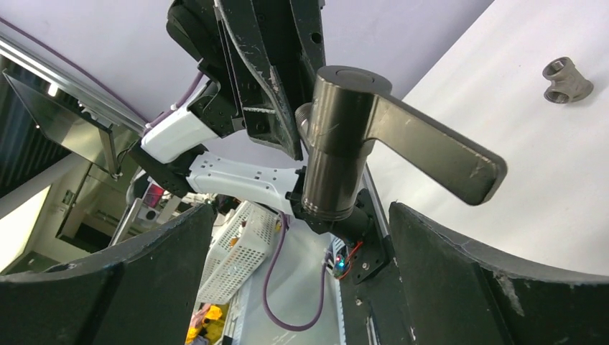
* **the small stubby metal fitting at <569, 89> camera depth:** 13 in
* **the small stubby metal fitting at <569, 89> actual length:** 2 in
